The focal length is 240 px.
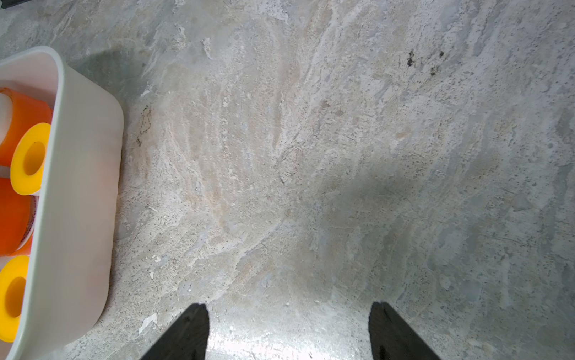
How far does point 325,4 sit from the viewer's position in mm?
200

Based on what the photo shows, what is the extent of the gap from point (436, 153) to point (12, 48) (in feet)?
1.735

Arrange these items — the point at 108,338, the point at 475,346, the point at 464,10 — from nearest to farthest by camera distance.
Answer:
1. the point at 475,346
2. the point at 464,10
3. the point at 108,338

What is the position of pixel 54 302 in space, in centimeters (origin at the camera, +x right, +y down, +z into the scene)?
(-16.1, 7.9, 16.3)

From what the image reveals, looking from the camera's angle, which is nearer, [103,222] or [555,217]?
[555,217]

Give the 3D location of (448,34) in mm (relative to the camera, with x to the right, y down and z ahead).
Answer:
(111, -93, 167)

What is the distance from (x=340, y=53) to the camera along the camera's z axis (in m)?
0.188

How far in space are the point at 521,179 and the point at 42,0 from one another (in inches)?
22.11

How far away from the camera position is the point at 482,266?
13.9cm

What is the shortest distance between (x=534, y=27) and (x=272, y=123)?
179 millimetres

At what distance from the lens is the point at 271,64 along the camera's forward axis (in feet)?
0.668

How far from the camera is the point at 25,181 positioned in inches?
7.66

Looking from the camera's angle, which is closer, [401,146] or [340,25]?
[401,146]

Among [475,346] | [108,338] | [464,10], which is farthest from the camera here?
[108,338]

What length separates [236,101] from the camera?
0.679 feet

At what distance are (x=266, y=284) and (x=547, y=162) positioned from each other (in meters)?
0.184

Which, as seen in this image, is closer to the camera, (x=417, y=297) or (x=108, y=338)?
(x=417, y=297)

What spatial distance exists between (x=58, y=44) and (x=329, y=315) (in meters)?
0.423

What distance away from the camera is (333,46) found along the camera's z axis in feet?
0.626

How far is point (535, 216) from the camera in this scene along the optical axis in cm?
13.6

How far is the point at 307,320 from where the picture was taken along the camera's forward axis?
159mm

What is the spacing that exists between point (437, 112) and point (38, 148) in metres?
0.318

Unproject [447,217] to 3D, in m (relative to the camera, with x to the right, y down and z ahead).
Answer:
(0.097, 0.021, 0.148)
